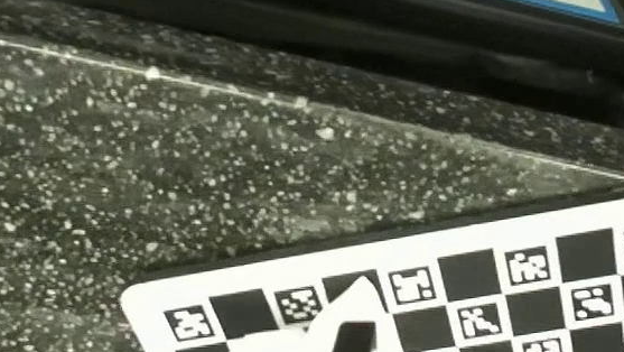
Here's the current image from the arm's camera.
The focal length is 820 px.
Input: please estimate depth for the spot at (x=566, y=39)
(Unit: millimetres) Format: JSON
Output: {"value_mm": 425}
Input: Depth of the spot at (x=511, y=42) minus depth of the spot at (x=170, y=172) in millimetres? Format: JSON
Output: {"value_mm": 155}
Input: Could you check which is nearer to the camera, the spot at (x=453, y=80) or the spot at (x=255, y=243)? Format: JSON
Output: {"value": "spot at (x=255, y=243)"}
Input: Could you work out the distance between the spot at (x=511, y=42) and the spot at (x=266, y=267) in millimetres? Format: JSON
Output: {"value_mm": 217}
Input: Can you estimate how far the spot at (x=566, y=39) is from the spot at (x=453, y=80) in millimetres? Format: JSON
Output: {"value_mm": 65}
